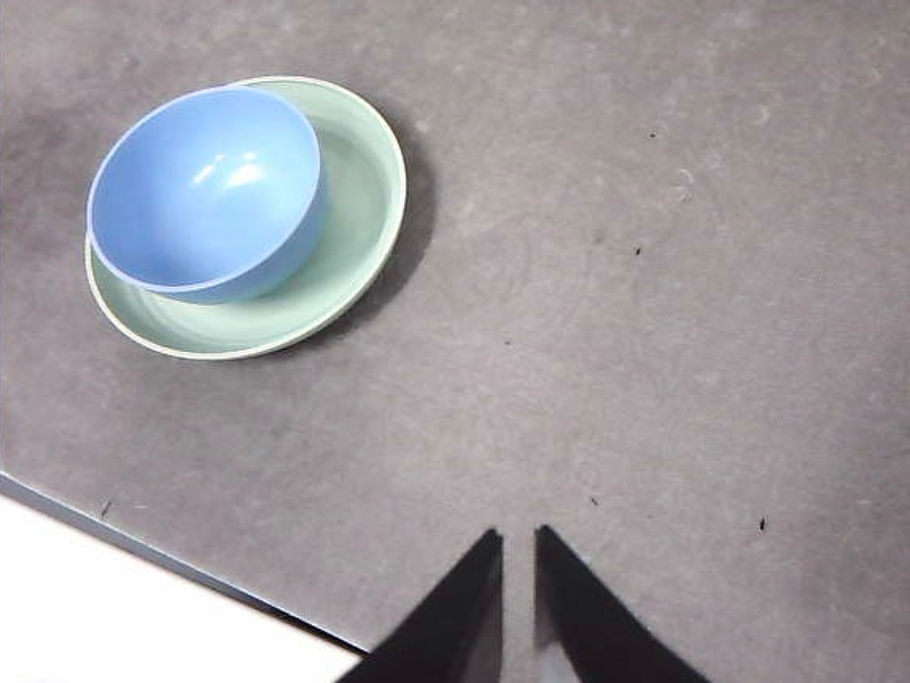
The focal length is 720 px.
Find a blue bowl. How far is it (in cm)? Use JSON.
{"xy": [207, 198], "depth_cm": 45.0}
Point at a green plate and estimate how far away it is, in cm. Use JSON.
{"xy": [363, 158], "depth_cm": 45.2}
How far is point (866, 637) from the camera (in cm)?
32.6
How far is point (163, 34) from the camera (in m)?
0.542
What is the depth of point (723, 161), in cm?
43.6
